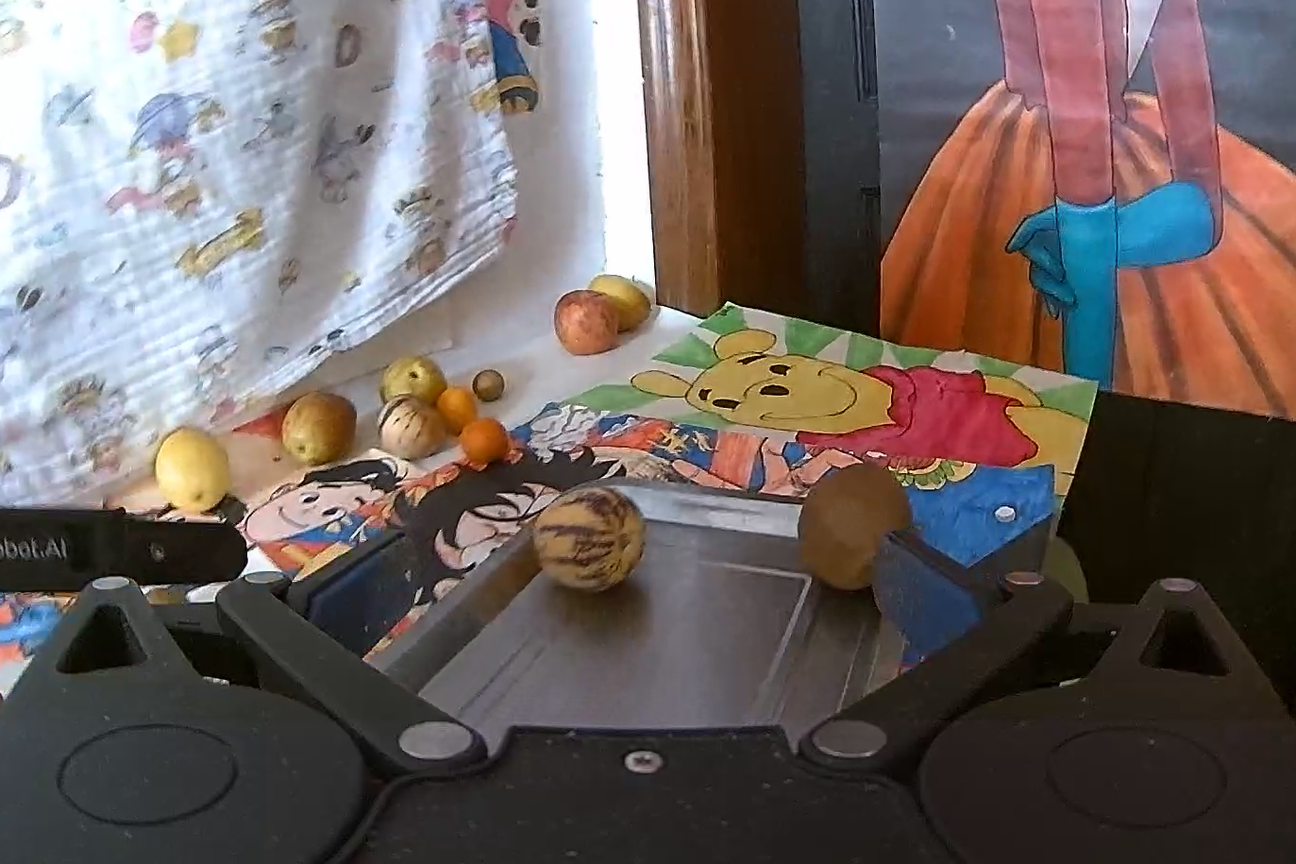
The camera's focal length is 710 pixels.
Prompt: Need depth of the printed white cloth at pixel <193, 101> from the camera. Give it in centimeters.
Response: 37.6cm

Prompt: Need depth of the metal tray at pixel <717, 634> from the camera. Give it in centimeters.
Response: 29.8cm

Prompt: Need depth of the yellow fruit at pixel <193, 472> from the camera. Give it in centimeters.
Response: 39.5cm

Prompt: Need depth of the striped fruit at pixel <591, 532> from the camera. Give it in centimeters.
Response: 31.7cm

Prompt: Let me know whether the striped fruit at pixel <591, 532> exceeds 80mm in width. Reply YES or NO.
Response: NO

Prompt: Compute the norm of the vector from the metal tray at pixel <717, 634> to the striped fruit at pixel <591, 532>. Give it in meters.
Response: 0.073m

